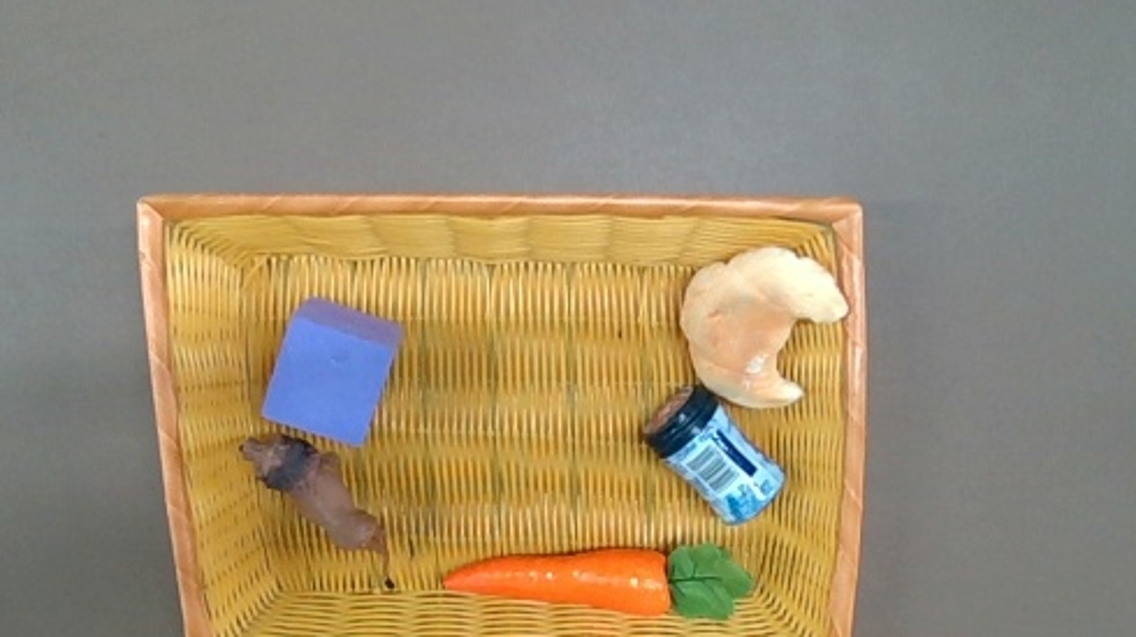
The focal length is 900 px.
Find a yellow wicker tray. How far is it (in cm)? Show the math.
Position in the image: (534, 304)
Endpoints: (161, 442), (863, 442)
Apparent size = 863 - 161 = 702 px
Real size ~ 39.6 cm
Distance = focal length * real size / apparent size = 900 * 39.6 / 702 = 50.8 cm
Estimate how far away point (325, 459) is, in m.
0.53
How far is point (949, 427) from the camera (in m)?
0.57
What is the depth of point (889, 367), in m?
0.56
